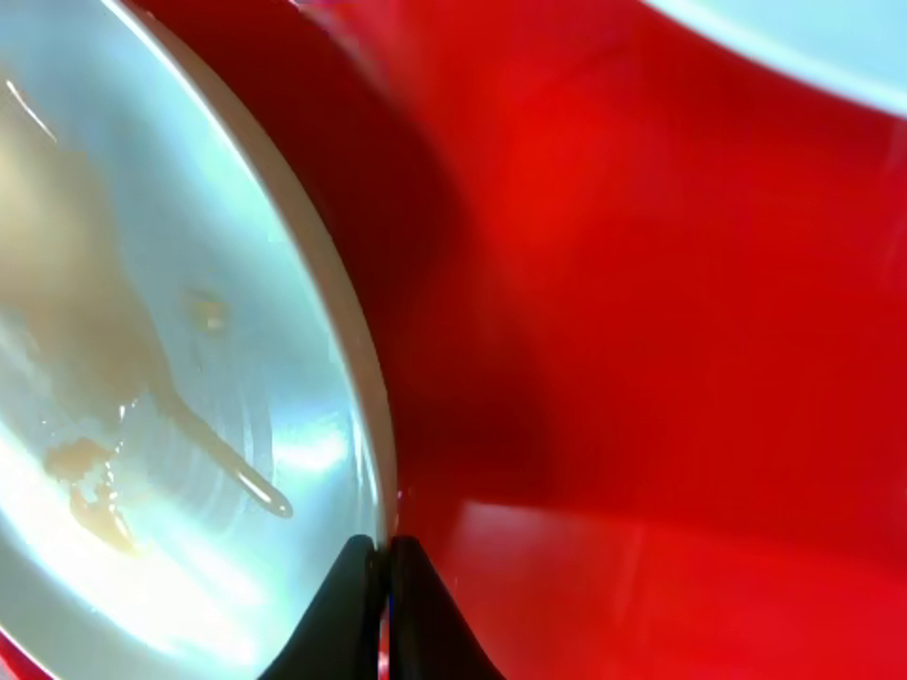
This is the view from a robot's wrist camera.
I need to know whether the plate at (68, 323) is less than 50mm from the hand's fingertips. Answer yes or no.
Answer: no
